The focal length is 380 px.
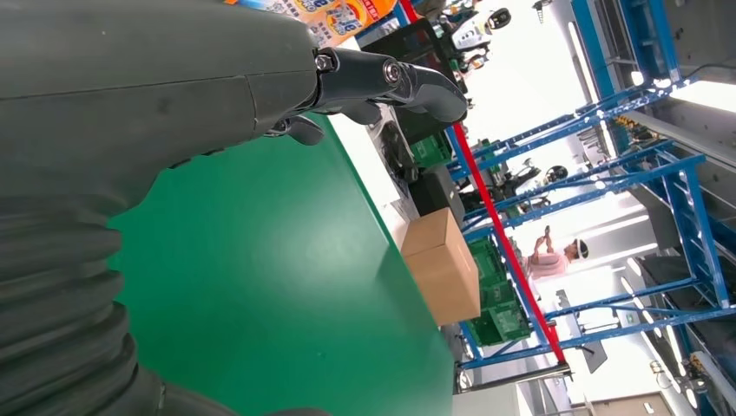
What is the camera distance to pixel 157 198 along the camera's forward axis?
397mm

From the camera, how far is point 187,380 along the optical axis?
357 millimetres

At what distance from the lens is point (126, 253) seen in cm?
34.8
